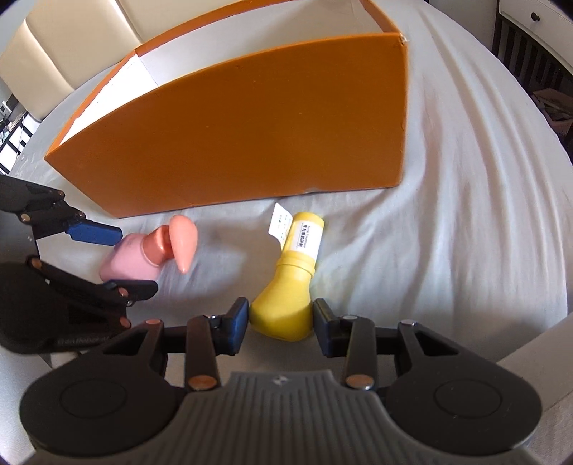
Looking through the camera, point (x=409, y=35) is about 285 millimeters away.
From the look of it, the wrinkly white bed sheet at (x=465, y=214) is 161 millimeters from the camera.
Between the orange box at (x=250, y=135) and point (x=372, y=67), the one more in the foreground is point (x=372, y=67).
Of point (x=282, y=287) and point (x=373, y=202), the camera is farther from point (x=373, y=202).
In this image, the depth of point (x=390, y=321) is roughly 149 millimeters.
Point (x=143, y=174) is at a depth of 180 millimeters.
In camera coordinates, point (x=161, y=41) has a depth of 238 millimeters.
From the orange box at (x=250, y=135) to point (x=372, y=67) it is 77 millimeters.
